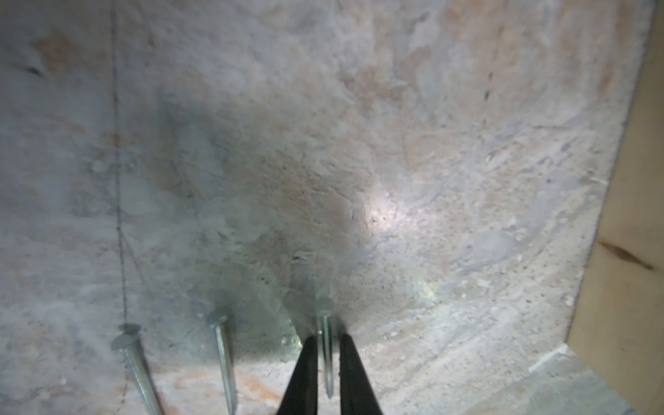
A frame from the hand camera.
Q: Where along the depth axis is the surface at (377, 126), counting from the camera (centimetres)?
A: 6.6 centimetres or so.
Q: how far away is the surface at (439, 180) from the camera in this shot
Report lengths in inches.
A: Approximately 2.9 inches.
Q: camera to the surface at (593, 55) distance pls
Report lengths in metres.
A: About 0.065 metres.
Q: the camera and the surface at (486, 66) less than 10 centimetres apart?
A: Yes
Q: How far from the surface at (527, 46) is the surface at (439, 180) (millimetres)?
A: Just about 39 millimetres.
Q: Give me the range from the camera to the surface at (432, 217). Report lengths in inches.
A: About 3.1 inches.
